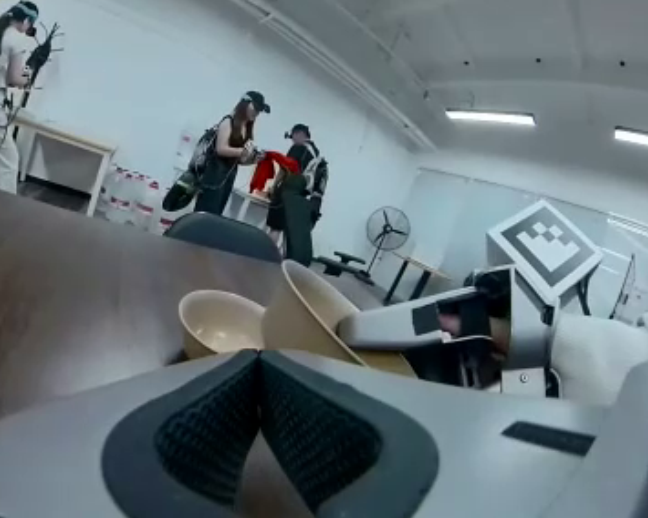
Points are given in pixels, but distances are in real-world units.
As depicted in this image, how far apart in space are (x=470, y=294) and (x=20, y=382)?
0.304 meters

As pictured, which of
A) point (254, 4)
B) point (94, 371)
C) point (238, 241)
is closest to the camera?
point (94, 371)

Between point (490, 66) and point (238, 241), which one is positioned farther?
point (490, 66)

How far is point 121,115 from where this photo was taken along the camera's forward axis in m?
2.055

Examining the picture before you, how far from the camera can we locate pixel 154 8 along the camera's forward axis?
5.810ft

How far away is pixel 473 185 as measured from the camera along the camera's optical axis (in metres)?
4.321

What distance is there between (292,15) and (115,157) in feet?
8.915

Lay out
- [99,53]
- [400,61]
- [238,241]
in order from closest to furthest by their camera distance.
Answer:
1. [238,241]
2. [99,53]
3. [400,61]

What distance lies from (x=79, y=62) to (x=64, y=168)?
1.124 m

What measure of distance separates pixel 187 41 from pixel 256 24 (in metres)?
0.906

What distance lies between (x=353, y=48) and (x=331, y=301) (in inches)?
166.56

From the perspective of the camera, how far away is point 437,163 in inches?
188.99

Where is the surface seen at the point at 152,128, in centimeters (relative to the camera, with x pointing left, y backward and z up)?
(176.3, -230.8, 136.6)

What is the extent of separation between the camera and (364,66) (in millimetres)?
3472

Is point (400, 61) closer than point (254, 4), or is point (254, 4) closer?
point (254, 4)

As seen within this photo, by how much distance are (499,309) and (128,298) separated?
34.5 cm

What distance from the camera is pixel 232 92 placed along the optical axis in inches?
105.88

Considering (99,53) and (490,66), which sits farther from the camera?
(490,66)

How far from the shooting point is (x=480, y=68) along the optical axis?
10.739 ft

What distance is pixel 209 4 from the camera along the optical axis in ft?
6.865

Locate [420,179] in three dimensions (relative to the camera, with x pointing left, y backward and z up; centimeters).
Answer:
(-180.0, -497.1, 139.2)

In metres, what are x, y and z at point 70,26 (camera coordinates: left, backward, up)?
(2.328, -1.335, 2.236)

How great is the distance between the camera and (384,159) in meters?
4.611
